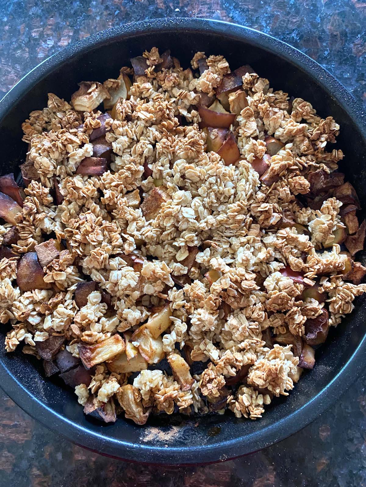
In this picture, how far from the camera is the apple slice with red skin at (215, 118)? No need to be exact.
about 16 inches
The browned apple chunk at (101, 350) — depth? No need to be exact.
about 15 inches
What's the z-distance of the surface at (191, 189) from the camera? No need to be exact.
about 16 inches
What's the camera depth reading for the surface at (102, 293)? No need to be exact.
about 15 inches
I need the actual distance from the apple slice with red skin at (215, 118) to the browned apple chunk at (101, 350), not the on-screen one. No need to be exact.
about 7 inches
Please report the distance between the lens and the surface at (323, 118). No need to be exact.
about 16 inches
